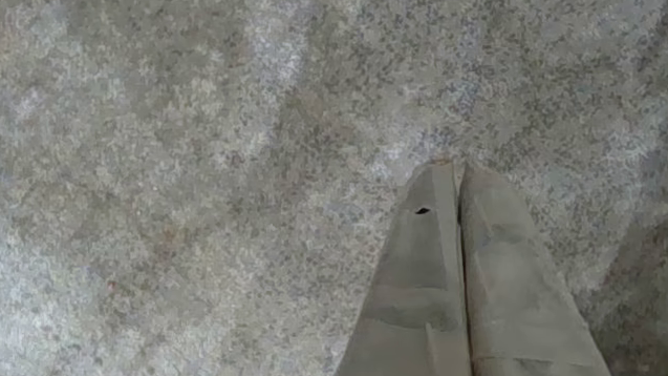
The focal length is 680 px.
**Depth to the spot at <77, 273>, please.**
52.5cm, roughly.

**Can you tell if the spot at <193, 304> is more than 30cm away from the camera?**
yes

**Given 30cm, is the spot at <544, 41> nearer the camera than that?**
no

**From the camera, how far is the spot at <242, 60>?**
Depth: 47.5cm.

